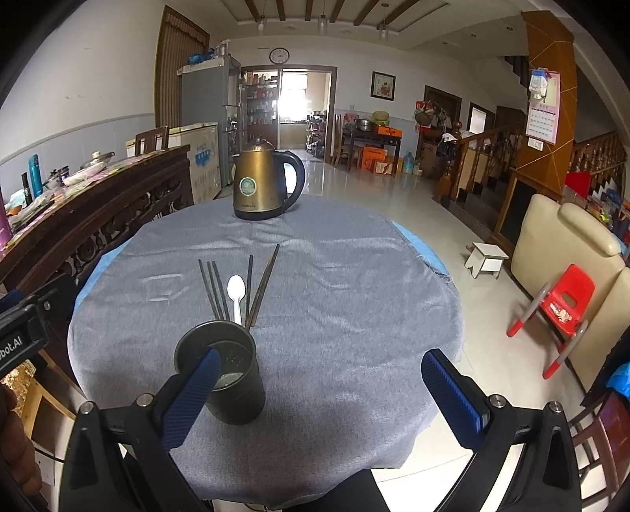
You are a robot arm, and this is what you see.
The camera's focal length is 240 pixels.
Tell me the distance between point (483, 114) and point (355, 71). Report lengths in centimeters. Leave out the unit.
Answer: 310
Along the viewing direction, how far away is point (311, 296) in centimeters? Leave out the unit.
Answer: 41
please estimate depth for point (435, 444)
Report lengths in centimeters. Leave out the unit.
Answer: 65
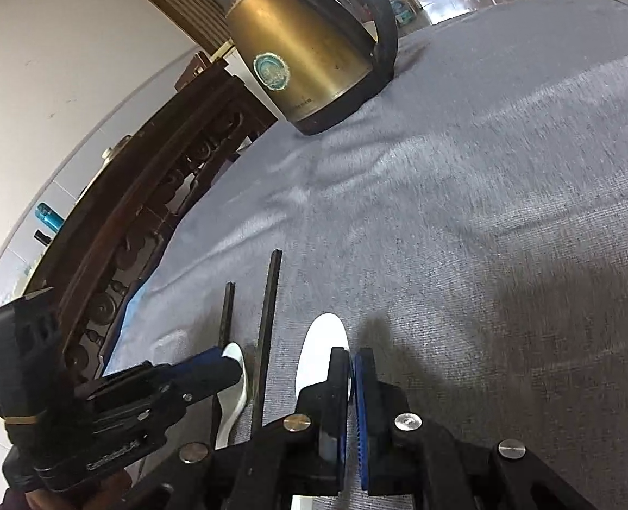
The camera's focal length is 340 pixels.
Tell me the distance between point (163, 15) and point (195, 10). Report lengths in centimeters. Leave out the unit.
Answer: 37
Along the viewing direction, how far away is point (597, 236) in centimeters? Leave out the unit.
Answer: 10
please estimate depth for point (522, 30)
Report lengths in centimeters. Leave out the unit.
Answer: 24
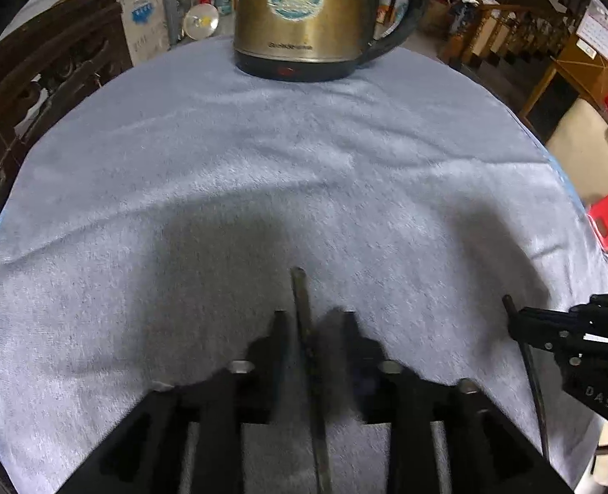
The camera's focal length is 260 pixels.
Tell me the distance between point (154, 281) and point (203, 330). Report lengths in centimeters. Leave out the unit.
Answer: 4
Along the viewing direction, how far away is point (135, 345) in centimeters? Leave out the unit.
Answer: 11
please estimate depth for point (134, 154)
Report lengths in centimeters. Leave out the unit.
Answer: 17
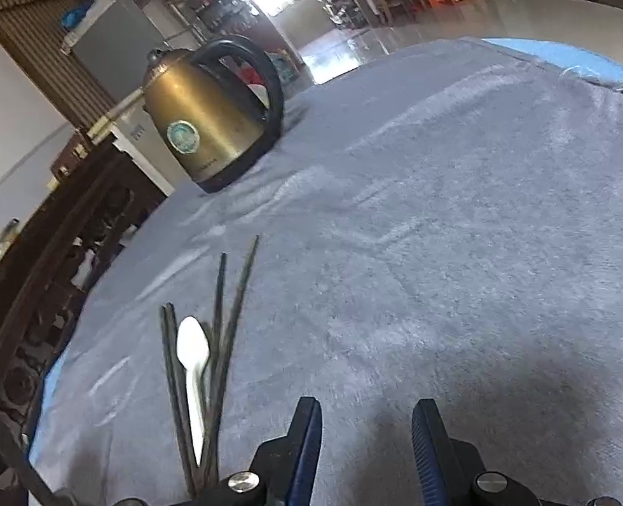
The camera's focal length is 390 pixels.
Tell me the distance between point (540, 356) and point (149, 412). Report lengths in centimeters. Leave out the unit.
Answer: 31
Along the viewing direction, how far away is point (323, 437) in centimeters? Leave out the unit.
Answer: 19
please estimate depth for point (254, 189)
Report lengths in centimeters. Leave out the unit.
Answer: 48
